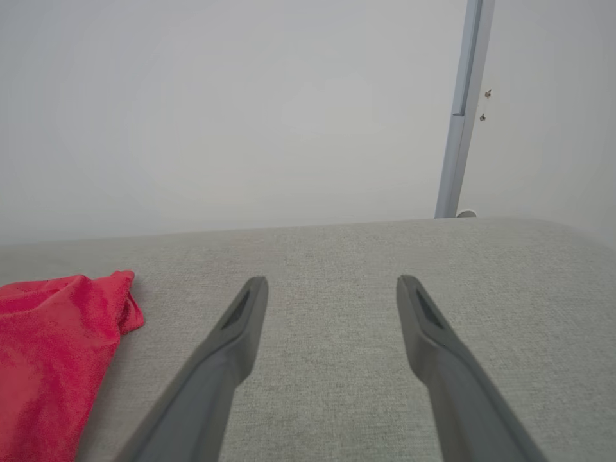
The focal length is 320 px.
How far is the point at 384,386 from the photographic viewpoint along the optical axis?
20.2 centimetres

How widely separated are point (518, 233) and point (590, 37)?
373 mm

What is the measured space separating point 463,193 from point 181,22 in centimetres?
54.0

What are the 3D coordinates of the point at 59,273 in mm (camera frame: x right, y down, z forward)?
(-261, 45, 337)

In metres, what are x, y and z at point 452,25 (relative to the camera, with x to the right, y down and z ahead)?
(0.210, -0.300, 0.441)

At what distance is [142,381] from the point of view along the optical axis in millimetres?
214

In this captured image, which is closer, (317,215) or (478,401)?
(478,401)

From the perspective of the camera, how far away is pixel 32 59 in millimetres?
435

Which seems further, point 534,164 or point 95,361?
point 534,164

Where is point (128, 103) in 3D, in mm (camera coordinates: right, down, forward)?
(-268, -190, 476)

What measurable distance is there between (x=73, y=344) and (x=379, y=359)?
201 millimetres

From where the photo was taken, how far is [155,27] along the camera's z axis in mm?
424

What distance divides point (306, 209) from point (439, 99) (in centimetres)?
29.1

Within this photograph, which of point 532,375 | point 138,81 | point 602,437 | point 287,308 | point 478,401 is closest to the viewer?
point 478,401

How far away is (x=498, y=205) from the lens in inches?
23.87

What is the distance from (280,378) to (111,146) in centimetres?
47.9

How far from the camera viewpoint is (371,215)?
0.60 meters

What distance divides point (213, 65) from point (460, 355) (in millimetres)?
498

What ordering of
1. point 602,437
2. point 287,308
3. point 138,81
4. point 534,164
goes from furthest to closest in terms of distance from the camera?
point 534,164 > point 138,81 > point 287,308 > point 602,437

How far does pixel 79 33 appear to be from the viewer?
422 millimetres

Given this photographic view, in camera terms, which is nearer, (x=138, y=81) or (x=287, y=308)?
(x=287, y=308)

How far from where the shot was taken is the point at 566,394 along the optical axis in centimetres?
19.0

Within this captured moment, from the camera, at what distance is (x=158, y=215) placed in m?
0.58
